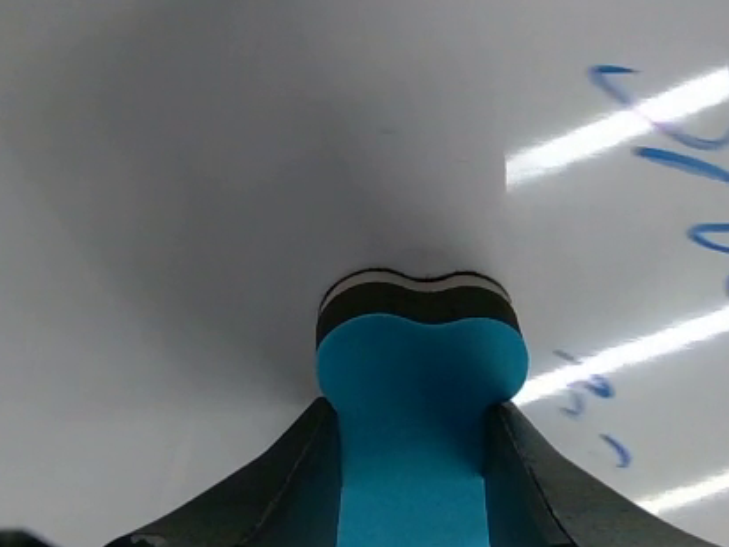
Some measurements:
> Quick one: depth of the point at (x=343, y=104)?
123mm
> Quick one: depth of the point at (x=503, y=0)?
114mm
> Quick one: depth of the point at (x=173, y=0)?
116mm
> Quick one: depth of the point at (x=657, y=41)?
116mm
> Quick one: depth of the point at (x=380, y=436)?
135mm
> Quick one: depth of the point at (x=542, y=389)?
153mm
